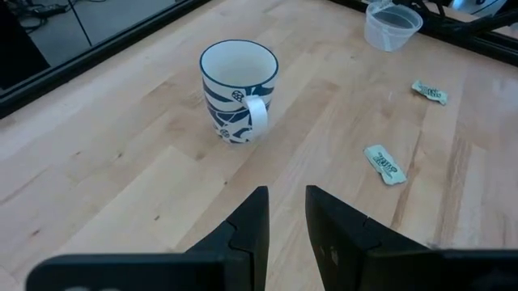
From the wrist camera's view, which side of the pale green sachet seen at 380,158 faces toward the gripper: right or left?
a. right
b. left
b
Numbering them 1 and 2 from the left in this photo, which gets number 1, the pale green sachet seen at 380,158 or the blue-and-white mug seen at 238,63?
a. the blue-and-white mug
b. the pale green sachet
a
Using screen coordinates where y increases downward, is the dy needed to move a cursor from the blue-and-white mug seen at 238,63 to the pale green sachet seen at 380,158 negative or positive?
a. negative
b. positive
b
